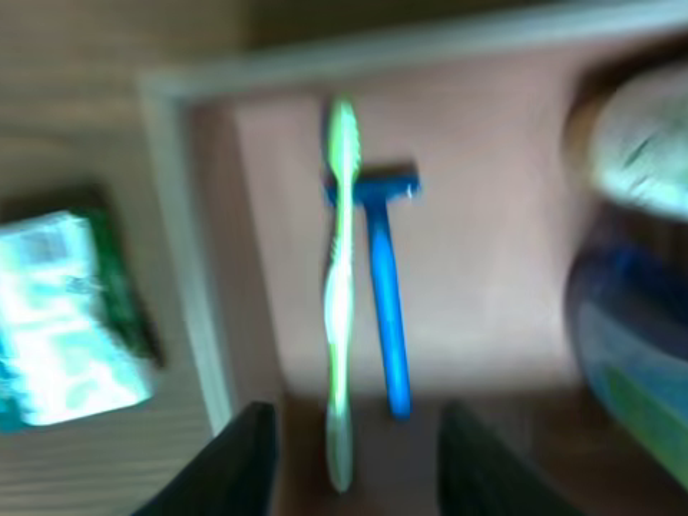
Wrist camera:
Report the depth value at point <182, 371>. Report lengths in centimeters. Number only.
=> 22.7
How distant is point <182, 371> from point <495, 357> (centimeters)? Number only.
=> 15.3
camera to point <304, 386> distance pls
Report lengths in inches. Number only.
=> 9.0
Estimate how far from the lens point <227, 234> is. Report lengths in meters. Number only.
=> 0.212
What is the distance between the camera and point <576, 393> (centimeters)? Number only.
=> 23.2
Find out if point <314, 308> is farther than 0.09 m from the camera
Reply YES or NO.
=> YES
